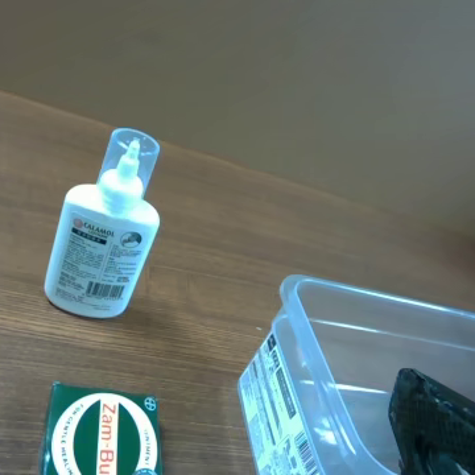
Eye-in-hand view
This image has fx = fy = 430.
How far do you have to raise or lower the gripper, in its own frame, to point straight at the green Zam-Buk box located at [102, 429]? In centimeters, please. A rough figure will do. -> down: 12
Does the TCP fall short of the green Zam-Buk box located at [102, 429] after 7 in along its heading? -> Nope.
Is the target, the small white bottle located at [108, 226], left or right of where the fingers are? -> left
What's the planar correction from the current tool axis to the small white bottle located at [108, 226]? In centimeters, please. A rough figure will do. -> left: 5 / down: 4
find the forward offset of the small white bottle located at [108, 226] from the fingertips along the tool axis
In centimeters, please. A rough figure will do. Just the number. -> 17
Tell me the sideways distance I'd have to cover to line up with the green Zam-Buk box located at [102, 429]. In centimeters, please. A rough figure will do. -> left: 4
